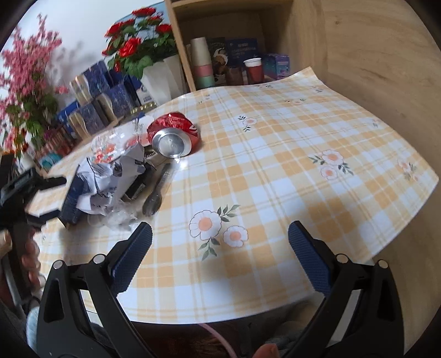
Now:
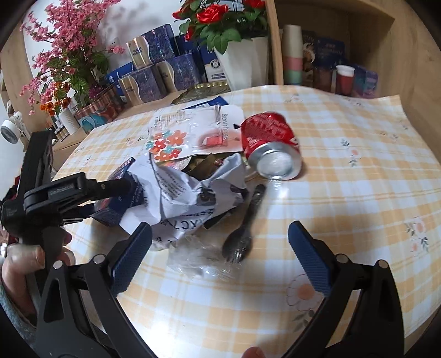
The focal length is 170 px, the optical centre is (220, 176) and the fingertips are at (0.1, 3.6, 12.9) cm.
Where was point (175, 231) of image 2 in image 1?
[108, 199]
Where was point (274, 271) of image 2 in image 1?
[178, 214]
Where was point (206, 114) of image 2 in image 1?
[129, 127]
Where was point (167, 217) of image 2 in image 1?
[101, 189]
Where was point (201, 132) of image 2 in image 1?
[125, 140]
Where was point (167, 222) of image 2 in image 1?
[103, 195]
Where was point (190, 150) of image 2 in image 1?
[118, 153]
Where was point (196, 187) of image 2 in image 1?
[112, 166]
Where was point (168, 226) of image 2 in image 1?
[104, 198]
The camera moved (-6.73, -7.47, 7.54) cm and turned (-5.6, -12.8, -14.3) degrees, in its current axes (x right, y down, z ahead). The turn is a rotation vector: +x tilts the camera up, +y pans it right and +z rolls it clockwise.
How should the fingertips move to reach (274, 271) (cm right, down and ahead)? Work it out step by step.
Match in image 1: (178, 214)
Lens distortion: too large to triangulate
Estimated depth ≈ 14.2 cm
Right of the camera ≈ 5.3 cm
Down from the camera ≈ 9.3 cm
From the fingertips = (right, down, depth) - fingertips = (5.3, 9.3, 14.2) - (0.1, 3.6, 12.9) = (5.2, 5.7, 1.3) cm
Between the fingers? no
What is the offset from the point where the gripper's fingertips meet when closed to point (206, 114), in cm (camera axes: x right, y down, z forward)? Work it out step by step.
Match in image 1: (129, 127)
Lens distortion: too large to triangulate
Estimated depth ≈ 26.5 cm
Right of the camera ≈ -2.4 cm
Down from the camera ≈ -10.2 cm
From the fingertips = (right, down, depth) - fingertips = (-2.4, -10.2, 26.5) - (0.1, 3.6, 12.9) = (-2.5, -13.8, 13.6) cm
Between the fingers? no
